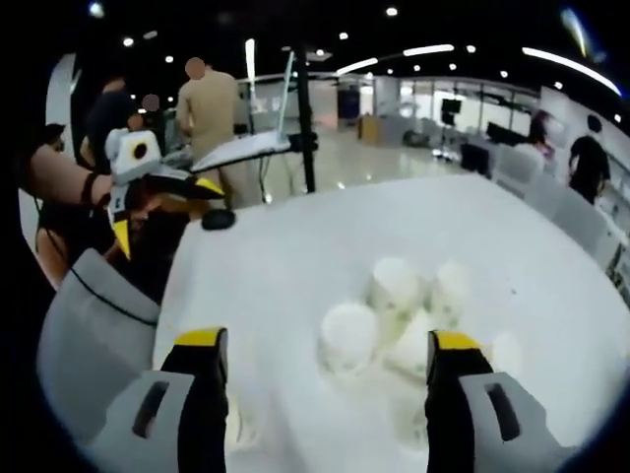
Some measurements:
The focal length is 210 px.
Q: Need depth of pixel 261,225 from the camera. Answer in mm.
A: about 464 millimeters
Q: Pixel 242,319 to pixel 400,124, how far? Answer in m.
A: about 5.22 meters
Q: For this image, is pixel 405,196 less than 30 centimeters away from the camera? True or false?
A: false
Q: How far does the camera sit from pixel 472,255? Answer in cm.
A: about 35 centimeters
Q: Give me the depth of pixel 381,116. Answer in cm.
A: about 421 centimeters
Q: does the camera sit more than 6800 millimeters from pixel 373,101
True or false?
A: false
